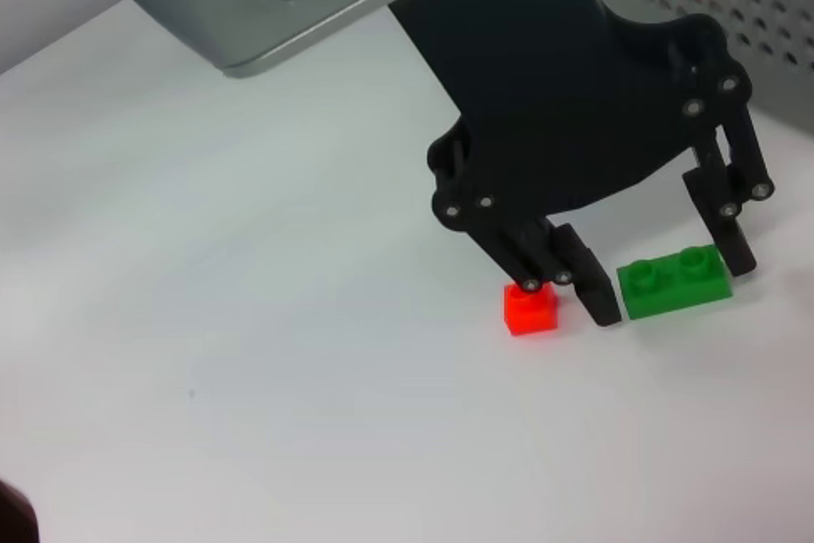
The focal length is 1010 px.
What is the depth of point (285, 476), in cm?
34.3
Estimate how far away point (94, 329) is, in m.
0.456
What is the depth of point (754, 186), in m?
0.282
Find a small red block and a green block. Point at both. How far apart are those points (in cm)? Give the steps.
Small red block: at (528, 309), depth ≈ 33.6 cm
Green block: at (674, 280), depth ≈ 32.1 cm
Difference across the image ≈ 4.3 cm
Depth difference = 33.6 - 32.1 = 1.5 cm
Straight-line distance = √(difference across the image² + depth difference²) = √(4.3² + 1.5²) = 4.6 cm
